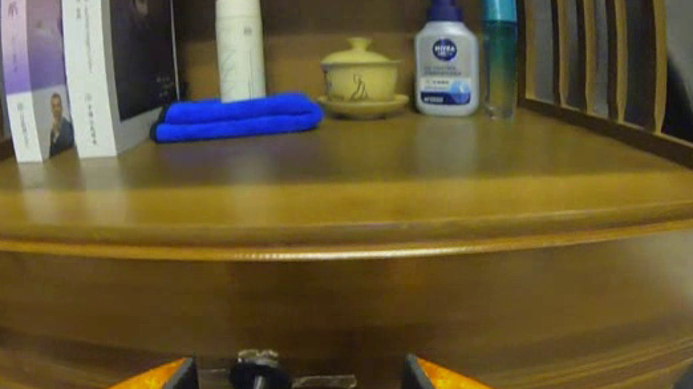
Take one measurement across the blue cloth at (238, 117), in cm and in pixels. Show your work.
Actual size ≈ 13.1 cm
Endpoints: (157, 124), (321, 110)
Size in the image = √((321 - 157)² + (124 - 110)²) = 165 px
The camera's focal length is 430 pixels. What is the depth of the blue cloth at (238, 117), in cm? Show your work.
Depth = focal length · actual size / size in the image = 430 · 13.1 / 165 = 34.1 cm
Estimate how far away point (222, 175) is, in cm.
23.0
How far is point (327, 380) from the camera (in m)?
0.169
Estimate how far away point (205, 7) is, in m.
0.445
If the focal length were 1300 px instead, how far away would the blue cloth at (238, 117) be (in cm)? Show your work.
Depth = focal length · actual size / size in the image = 1300 · 13.1 / 165 = 103.2 cm
